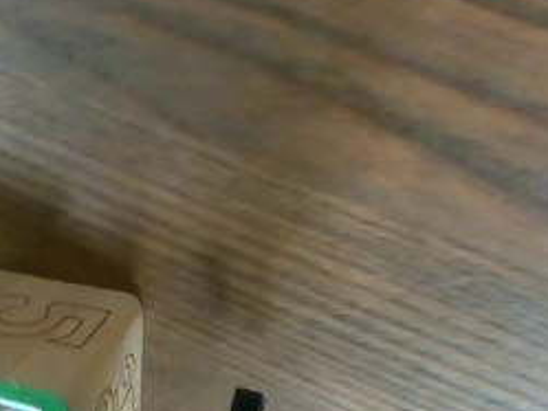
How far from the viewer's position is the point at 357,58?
0.320 ft

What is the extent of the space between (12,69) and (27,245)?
0.029 metres

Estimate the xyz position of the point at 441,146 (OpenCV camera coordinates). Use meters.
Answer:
(0.021, -0.008, 0.100)

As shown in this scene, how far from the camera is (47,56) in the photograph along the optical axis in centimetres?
10.3

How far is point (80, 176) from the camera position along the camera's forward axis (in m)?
0.108

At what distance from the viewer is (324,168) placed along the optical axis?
0.103 meters

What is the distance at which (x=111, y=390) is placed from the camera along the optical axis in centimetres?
10.0

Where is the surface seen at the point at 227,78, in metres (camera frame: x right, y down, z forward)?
(-0.007, -0.018, 0.101)

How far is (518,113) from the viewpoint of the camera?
0.097 meters

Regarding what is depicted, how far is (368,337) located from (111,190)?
44mm

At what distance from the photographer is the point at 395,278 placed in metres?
0.106

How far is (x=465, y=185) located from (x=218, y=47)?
0.124ft

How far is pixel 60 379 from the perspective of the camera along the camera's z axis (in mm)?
89

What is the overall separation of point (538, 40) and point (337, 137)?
1.03 inches

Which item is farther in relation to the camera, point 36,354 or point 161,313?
point 161,313

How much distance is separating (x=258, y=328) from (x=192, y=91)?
3.8cm

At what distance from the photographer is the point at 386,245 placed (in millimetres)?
105

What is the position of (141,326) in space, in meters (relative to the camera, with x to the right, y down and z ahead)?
(-0.021, 0.019, 0.112)
